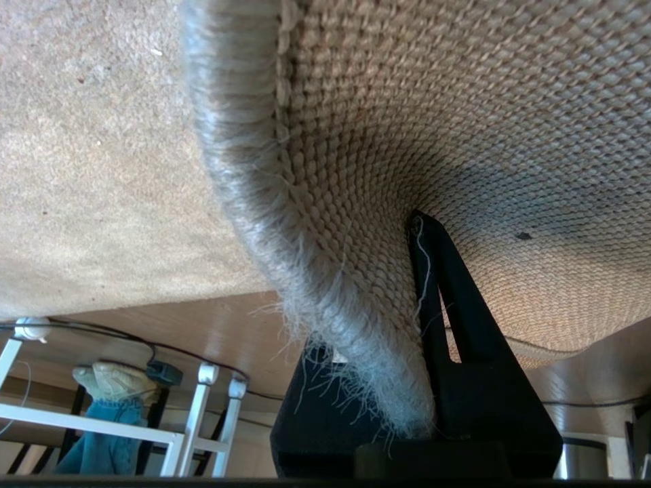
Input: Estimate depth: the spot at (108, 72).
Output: I'd say 9.1 in.
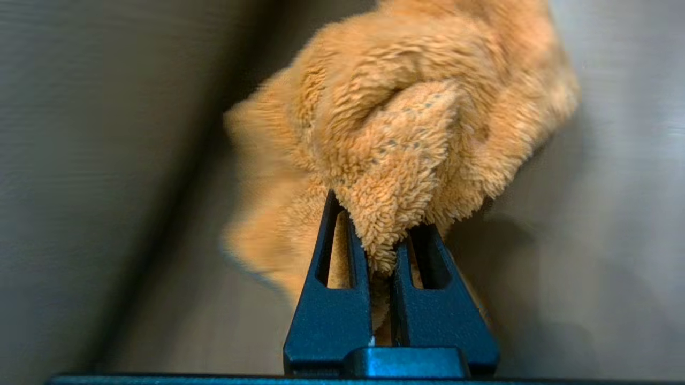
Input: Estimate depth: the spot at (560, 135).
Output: I'd say 4.8 in.
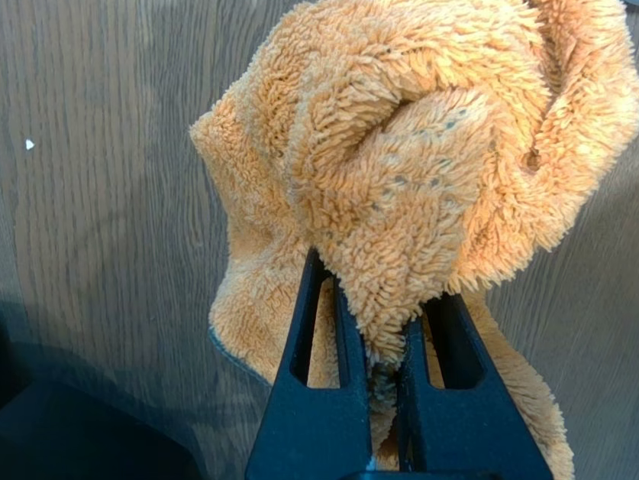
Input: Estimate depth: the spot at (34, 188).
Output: I'd say 16.7 in.
